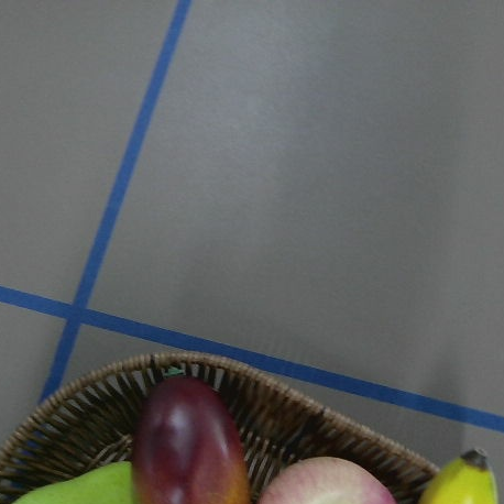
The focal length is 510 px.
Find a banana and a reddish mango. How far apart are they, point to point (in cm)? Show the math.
Banana: at (459, 500), depth: about 24.6 cm
Reddish mango: at (190, 475), depth: about 25.5 cm
Gap across the image: about 13.1 cm
Depth gap = 25.5 - 24.6 = 0.9 cm
Distance = sqrt(gap across the image^2 + depth gap^2) = sqrt(13.1^2 + 0.9^2) = 13.1 cm
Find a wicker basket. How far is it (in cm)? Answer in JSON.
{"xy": [80, 429], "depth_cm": 30.7}
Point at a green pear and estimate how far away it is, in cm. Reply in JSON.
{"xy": [95, 500], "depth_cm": 27.2}
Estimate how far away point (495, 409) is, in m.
0.334
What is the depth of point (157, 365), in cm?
29.8
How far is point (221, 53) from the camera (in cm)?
38.1
